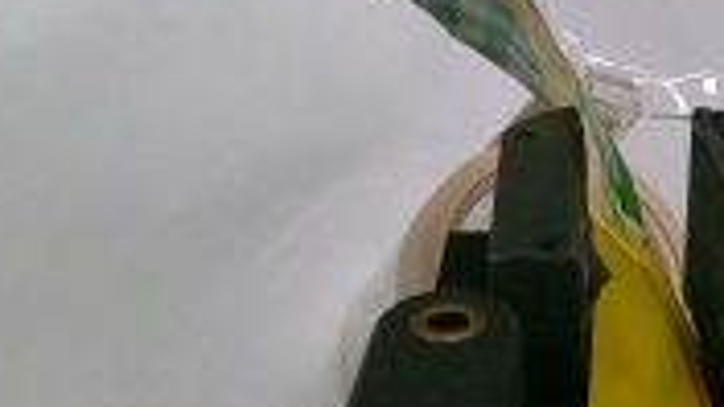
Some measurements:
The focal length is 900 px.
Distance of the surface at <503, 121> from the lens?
About 13.5 in from the camera.
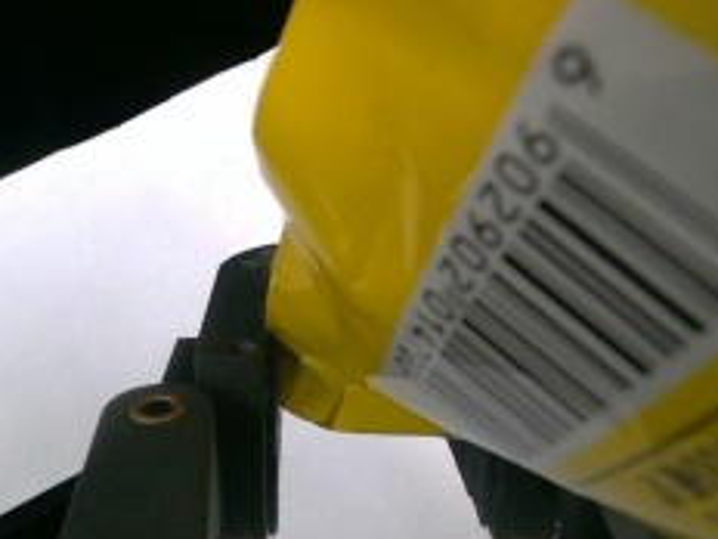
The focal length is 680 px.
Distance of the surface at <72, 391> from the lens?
About 10.5 in from the camera.
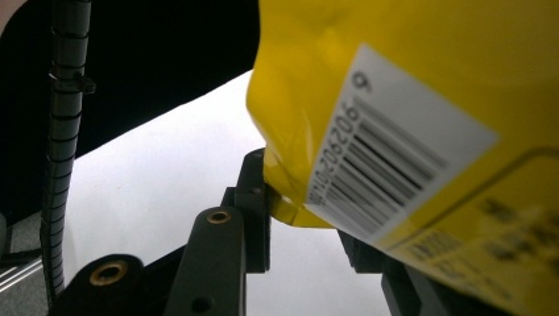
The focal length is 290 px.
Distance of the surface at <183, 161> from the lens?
About 12.7 in from the camera.
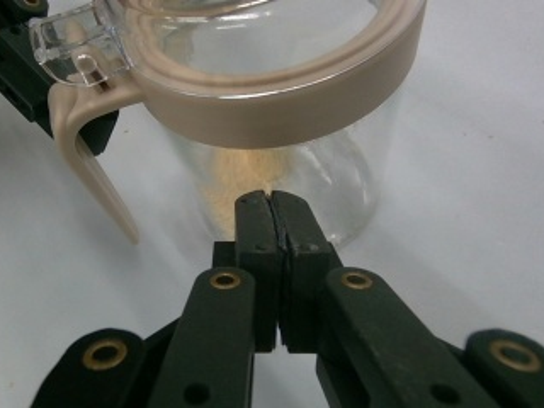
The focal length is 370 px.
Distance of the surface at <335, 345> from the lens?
About 2.7 in from the camera.
